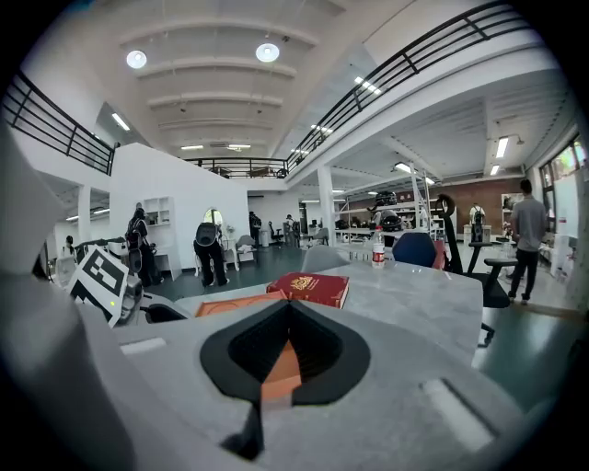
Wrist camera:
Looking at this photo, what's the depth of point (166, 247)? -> The camera sees point (166, 247) at a depth of 2.435 m.
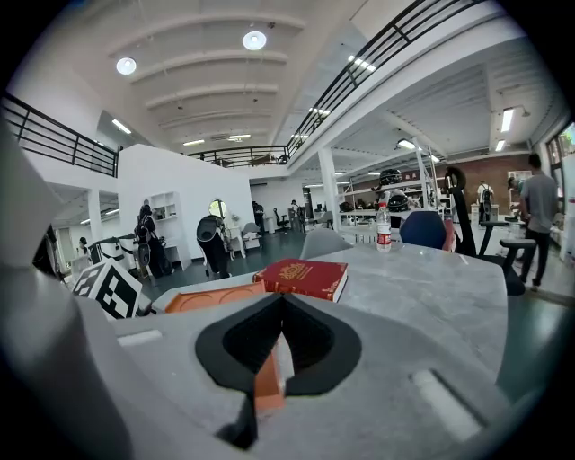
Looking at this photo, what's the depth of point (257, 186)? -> The camera sees point (257, 186) at a depth of 5.021 m.
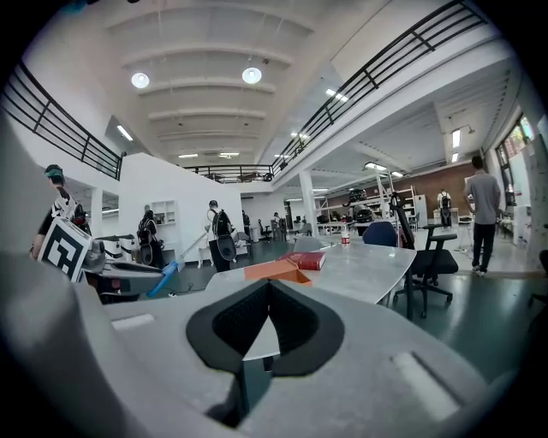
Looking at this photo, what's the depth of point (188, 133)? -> The camera sees point (188, 133) at a depth of 5.155 m.
